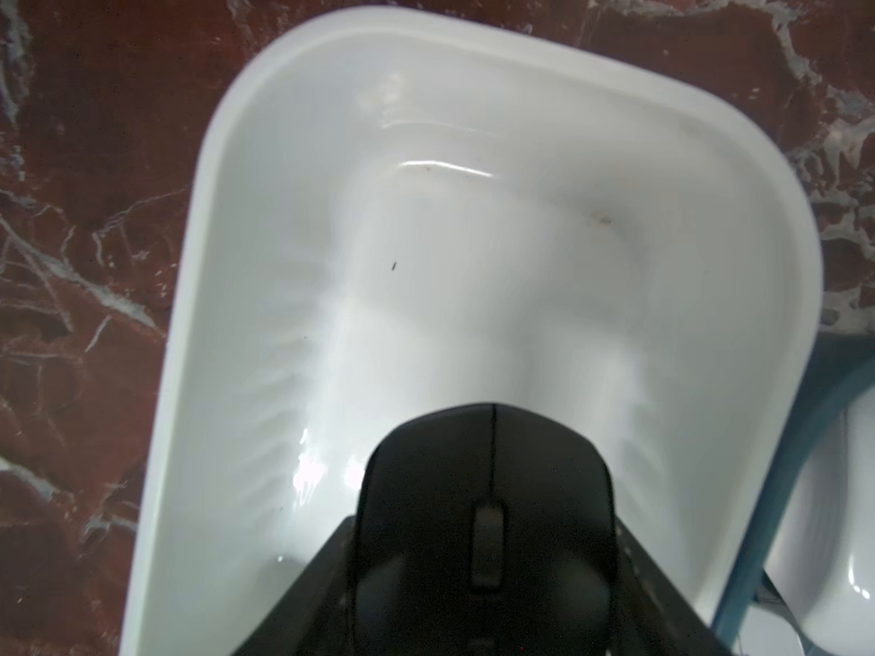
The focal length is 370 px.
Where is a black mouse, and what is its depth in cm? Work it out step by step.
Pixel: (483, 568)
Endpoints: (354, 529), (614, 529)
Span in the image = 614 - 354 = 260 px
Real span ≈ 5.2 cm
Distance = focal length × real span / span in the image = 370 × 5.2 / 260 = 7.4 cm
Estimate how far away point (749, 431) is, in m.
0.098
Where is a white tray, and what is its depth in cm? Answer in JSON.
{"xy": [487, 217], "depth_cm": 15.5}
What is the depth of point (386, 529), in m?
0.072
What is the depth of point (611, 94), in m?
0.095
